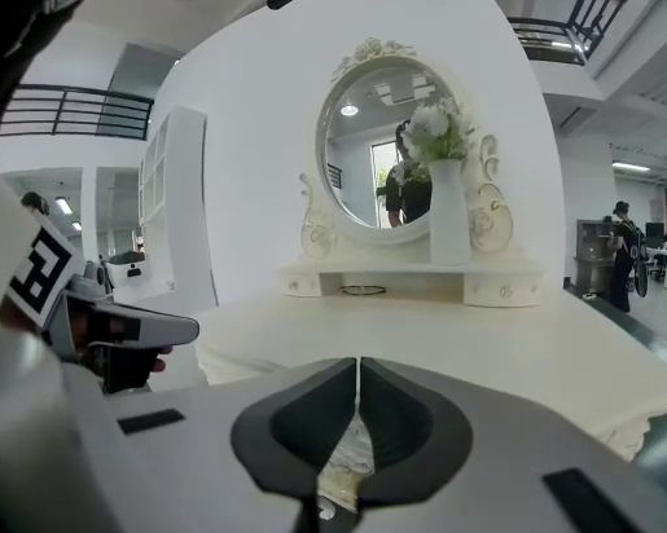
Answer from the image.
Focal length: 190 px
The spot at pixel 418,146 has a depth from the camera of 348 mm.
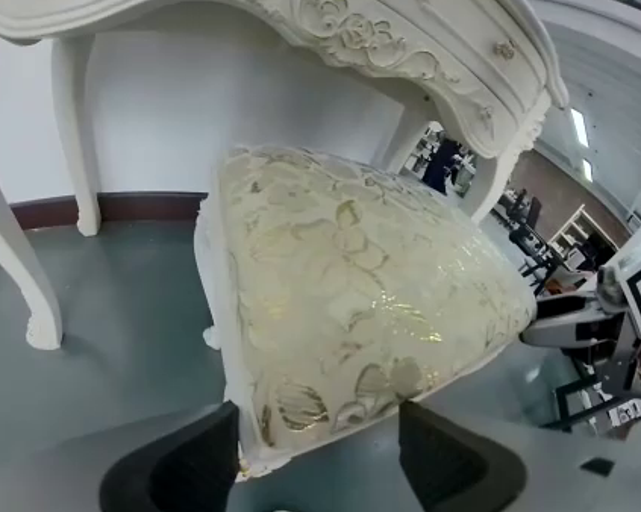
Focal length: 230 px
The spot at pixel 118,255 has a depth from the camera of 530 mm.
